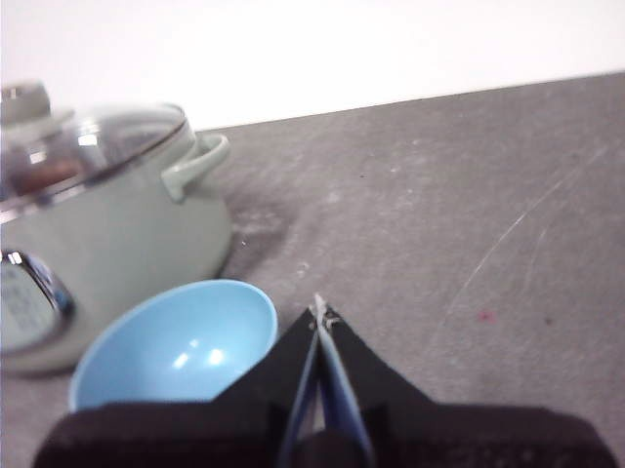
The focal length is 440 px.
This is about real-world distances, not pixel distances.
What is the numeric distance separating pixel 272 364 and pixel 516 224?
33.7 centimetres

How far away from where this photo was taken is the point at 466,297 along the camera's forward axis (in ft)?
1.040

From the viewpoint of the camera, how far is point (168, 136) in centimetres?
34.0

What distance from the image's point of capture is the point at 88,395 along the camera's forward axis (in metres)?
0.257

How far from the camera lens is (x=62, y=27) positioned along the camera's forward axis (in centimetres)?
81.2

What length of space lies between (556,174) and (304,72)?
47.6 centimetres

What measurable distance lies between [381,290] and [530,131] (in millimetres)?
324

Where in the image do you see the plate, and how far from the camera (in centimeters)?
(176, 341), 30.4 centimeters

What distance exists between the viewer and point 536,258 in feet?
1.103

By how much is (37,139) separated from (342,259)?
0.865 ft

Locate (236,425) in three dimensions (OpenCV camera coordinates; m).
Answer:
(-0.010, 0.024, 0.054)

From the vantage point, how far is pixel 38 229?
27.7cm

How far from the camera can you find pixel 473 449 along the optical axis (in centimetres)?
5.3

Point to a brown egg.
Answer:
(44, 174)

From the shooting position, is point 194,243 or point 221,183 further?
point 221,183

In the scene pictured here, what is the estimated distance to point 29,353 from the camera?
30.6 centimetres

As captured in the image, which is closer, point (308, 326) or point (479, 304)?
point (308, 326)

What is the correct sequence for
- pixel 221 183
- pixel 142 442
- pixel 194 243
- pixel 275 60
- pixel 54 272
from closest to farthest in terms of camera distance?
pixel 142 442
pixel 54 272
pixel 194 243
pixel 221 183
pixel 275 60

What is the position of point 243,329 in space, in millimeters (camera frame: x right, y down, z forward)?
(-52, 65, 296)
